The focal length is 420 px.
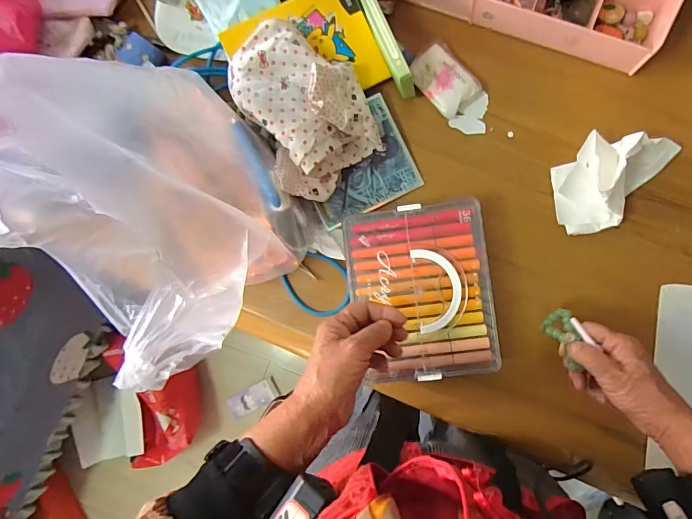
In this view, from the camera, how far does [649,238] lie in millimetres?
479

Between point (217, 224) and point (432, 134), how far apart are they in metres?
0.292

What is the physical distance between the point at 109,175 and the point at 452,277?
34.9 cm

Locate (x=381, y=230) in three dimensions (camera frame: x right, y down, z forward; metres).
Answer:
(0.045, -0.035, 0.505)

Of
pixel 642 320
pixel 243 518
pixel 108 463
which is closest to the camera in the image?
pixel 243 518

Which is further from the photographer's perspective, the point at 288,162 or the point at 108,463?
the point at 108,463

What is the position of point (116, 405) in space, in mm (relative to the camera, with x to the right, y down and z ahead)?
(-721, 468, 1455)

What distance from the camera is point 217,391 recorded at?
1.434m

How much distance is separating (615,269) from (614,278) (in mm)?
11

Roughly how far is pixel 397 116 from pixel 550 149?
0.654 feet

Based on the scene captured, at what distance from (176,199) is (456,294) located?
32.3cm

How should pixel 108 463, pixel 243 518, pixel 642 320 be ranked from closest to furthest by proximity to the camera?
pixel 243 518 → pixel 642 320 → pixel 108 463

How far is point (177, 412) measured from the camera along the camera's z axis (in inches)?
50.54

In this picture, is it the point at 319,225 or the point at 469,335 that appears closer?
the point at 469,335

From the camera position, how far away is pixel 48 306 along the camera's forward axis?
1.121 m

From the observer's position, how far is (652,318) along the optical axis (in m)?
0.474

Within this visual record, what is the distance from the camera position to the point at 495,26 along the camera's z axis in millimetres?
516

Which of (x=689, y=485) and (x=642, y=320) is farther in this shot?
(x=642, y=320)

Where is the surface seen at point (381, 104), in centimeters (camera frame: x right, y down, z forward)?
(4.9, -20.0, 54.2)

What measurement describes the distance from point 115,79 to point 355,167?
0.863ft

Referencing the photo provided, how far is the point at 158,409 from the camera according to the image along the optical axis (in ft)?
4.144

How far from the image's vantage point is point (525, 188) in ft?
1.680

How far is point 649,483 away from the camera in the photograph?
0.339m
